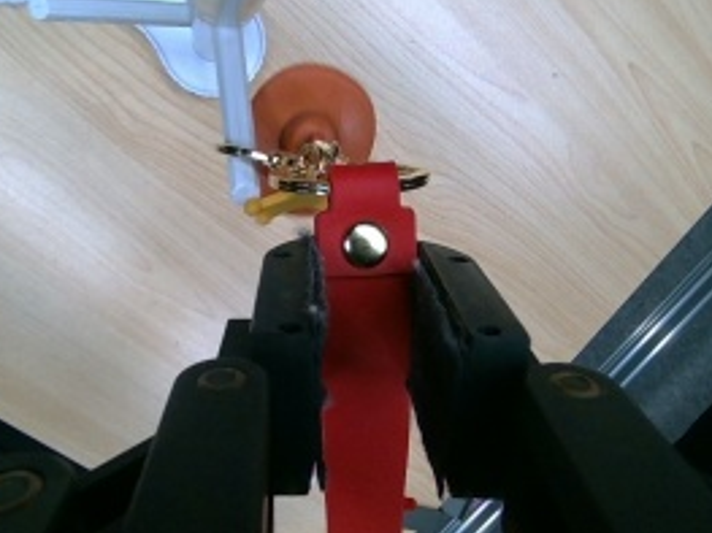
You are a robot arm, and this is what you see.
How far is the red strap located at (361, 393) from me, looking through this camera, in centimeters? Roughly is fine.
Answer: 11 cm
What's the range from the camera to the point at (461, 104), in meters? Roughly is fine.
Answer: 0.37 m
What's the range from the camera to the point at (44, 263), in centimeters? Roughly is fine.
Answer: 34 cm
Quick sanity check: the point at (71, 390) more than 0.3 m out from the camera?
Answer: yep
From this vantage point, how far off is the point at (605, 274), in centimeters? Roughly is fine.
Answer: 43 cm
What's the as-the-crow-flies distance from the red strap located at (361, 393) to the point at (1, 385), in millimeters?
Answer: 328 mm
